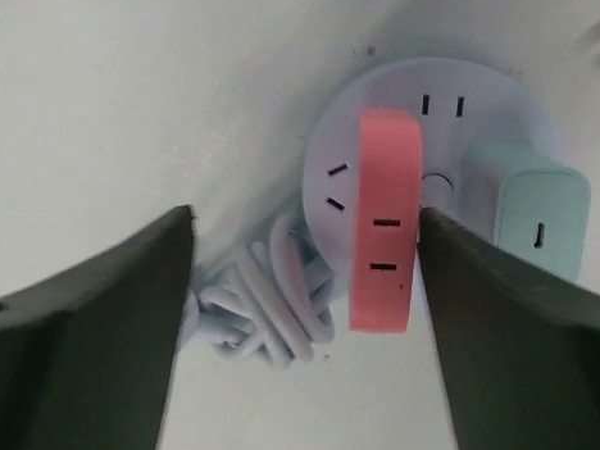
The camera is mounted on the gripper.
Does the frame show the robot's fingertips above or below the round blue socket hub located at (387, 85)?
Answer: In the frame, the robot's fingertips are below the round blue socket hub located at (387, 85).
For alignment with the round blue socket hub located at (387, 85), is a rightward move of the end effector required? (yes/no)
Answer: yes
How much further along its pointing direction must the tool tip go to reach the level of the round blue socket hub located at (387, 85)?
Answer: Roughly 59 mm ahead of the tips.
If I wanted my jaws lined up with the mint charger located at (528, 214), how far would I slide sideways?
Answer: Close to 66 mm right.
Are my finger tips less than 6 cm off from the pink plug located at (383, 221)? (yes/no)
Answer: yes
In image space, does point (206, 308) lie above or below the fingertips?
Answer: In the image, point (206, 308) is below the fingertips.
